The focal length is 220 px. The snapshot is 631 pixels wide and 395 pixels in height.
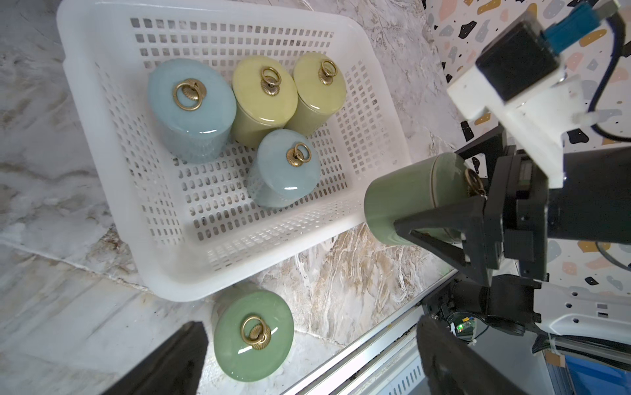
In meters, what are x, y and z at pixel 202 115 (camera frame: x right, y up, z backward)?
(-0.106, 0.080, -0.213)

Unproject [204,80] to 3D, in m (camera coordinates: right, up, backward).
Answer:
(-0.107, 0.116, -0.219)

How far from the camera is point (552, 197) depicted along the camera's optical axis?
14.6cm

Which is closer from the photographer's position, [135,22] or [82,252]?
[135,22]

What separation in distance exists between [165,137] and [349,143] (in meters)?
0.27

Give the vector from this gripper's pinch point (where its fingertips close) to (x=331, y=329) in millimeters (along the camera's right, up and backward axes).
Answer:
(29, -132, -251)

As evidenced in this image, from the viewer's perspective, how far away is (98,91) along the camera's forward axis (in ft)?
0.58

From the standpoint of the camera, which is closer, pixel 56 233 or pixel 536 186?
pixel 536 186

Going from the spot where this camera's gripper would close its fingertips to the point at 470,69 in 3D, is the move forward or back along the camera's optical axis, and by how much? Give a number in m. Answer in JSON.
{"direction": "forward", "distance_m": 0.034}

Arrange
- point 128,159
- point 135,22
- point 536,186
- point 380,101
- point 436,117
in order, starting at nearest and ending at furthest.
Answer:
point 536,186 → point 128,159 → point 135,22 → point 380,101 → point 436,117

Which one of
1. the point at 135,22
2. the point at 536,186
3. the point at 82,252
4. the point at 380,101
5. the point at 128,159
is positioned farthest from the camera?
the point at 380,101

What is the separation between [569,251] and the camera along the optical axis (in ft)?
1.72

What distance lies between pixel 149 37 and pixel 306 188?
0.712ft

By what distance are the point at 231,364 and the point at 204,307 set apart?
0.10 meters

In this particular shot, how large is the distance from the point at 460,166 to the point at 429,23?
2.325 ft

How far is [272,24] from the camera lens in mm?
272

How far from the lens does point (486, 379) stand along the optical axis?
0.201 ft

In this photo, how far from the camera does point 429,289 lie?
457 mm

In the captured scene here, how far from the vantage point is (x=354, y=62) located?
13.50 inches

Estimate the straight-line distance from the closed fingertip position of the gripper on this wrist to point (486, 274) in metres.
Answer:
0.14

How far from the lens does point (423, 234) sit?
196 millimetres

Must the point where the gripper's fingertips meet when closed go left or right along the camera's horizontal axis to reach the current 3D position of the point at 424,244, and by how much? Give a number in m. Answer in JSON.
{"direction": "right", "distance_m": 0.099}

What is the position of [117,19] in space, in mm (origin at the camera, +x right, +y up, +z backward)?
(-176, 157, -200)

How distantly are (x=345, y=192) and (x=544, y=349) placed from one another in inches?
27.60

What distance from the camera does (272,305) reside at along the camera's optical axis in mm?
226

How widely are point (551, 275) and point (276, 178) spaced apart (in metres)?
0.75

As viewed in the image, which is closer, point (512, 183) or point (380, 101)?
point (512, 183)
